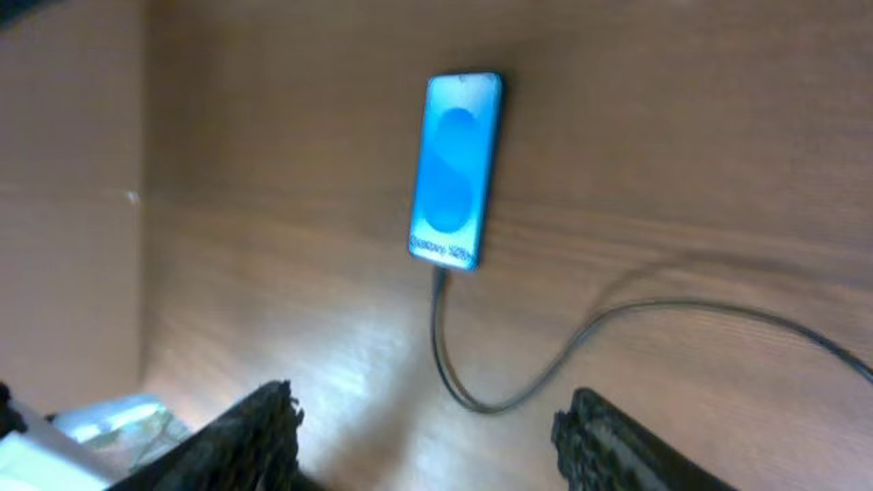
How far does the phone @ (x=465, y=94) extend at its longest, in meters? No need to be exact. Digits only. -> 0.16
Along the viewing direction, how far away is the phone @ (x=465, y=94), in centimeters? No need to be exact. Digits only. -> 36
